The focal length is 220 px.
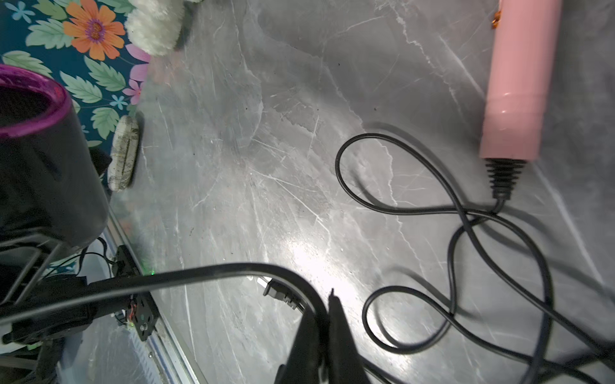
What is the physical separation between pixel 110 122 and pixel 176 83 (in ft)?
0.956

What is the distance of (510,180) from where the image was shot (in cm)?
16.3

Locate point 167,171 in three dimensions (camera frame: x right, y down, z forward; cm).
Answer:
(-30.2, -2.9, 43.2)

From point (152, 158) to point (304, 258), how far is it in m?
0.414

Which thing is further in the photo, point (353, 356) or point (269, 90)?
point (269, 90)

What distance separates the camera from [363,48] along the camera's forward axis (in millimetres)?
242

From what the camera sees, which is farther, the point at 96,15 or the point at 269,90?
the point at 96,15

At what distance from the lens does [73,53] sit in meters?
0.455

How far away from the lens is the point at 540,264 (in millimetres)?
162

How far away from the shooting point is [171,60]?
1.446 ft

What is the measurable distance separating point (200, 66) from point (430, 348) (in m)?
0.507

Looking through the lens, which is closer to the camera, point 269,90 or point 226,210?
point 269,90

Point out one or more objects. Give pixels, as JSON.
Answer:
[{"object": "cord", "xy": [199, 276]}]

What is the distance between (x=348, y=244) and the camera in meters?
0.239

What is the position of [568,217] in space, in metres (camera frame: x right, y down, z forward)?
(0.185, 0.021, 0.158)

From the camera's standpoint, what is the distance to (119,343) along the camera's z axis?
0.486 meters

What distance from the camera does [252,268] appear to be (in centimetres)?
10.4

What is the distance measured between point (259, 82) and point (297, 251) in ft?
0.766
